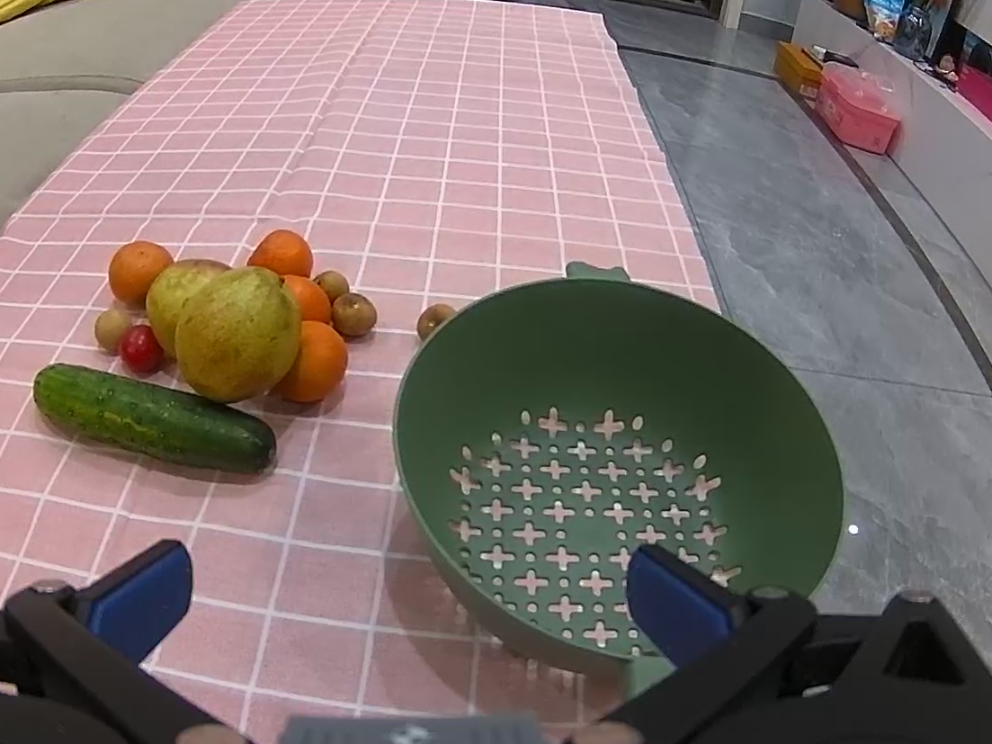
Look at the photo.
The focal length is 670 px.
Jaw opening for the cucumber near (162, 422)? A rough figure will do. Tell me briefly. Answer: The real width of the cucumber near (162, 422) is roughly 0.04 m.
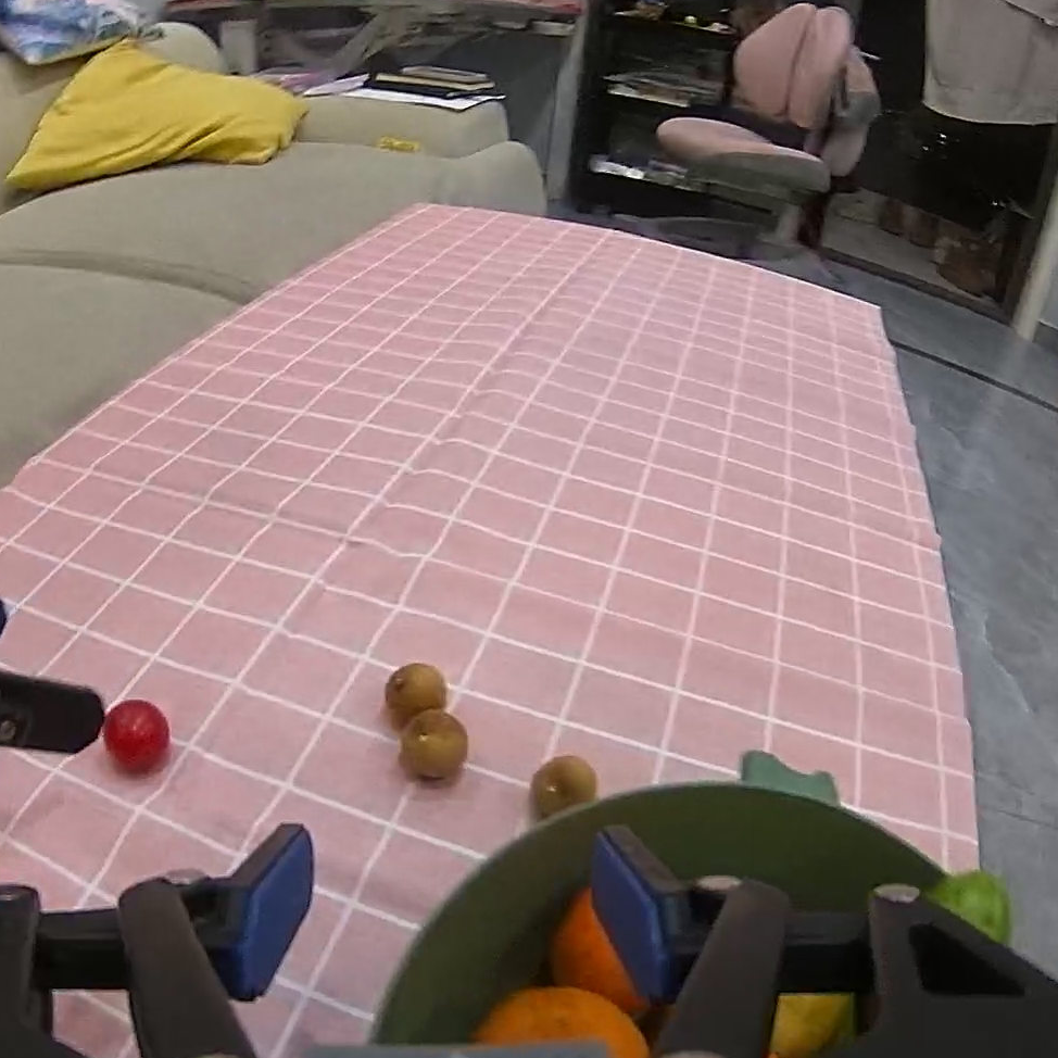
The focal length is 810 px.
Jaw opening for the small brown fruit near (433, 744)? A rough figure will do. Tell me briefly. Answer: The real width of the small brown fruit near (433, 744) is roughly 0.03 m.
